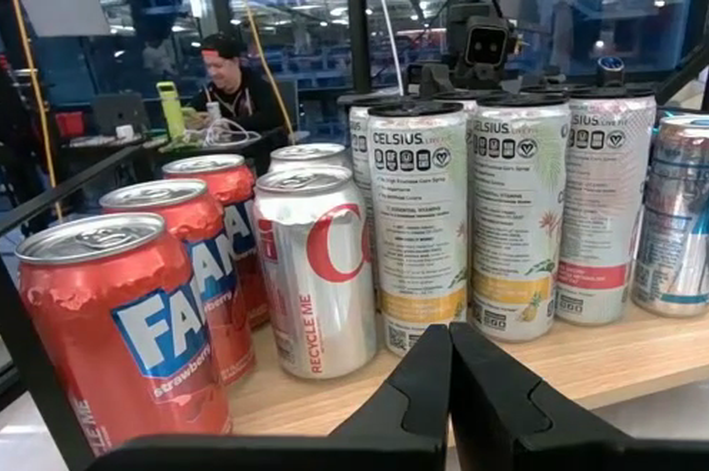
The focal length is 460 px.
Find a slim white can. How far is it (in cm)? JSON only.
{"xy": [521, 122], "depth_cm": 25.0}
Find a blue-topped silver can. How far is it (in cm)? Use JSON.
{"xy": [702, 142], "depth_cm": 28.3}
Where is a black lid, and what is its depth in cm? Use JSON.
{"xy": [406, 109], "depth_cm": 25.5}
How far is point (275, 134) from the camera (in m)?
2.267
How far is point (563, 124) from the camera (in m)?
0.257
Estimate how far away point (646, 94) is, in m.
0.268
